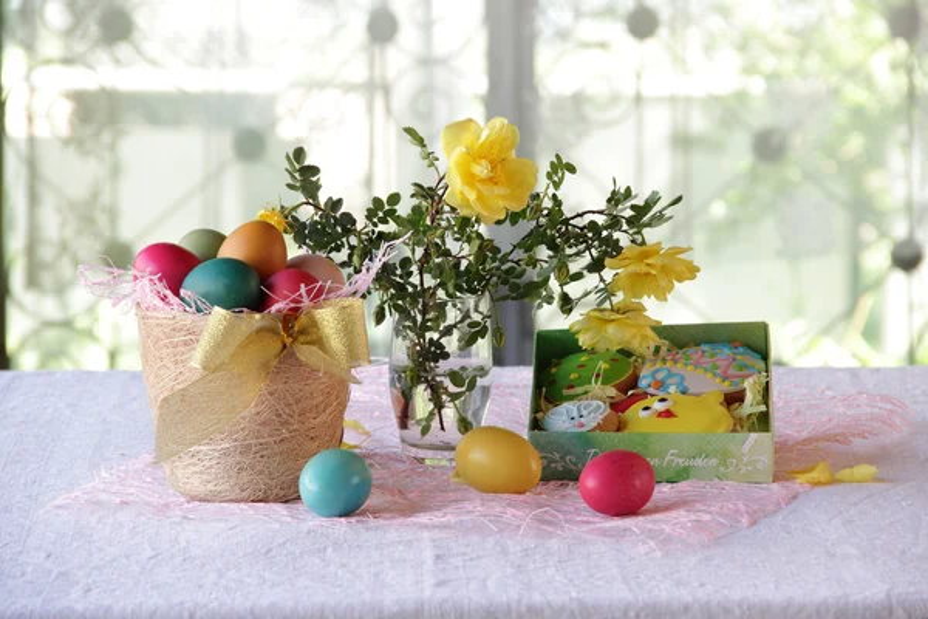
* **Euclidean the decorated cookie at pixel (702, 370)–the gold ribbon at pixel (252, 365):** 0.328 m
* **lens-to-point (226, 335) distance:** 1.098 m
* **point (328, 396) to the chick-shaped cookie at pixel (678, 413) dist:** 0.237 m
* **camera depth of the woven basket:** 1.133 m
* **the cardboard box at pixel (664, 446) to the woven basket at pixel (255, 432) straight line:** 0.270 m
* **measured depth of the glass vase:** 1.211 m
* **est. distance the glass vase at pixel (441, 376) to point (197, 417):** 0.183 m
